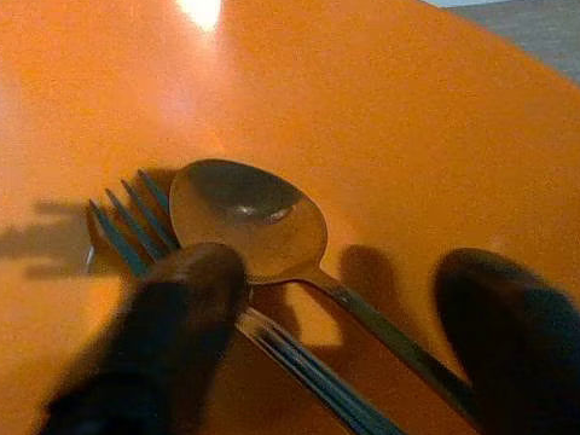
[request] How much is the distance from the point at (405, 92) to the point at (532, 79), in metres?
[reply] About 0.036 m.
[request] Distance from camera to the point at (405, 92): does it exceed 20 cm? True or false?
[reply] False.
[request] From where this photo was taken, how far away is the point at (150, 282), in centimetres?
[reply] About 7.8 cm.
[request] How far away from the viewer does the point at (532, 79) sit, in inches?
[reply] About 5.5 in.
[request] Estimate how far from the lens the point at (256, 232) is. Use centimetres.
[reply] About 14.4 cm.
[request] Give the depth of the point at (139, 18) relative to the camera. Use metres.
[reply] About 0.144 m.
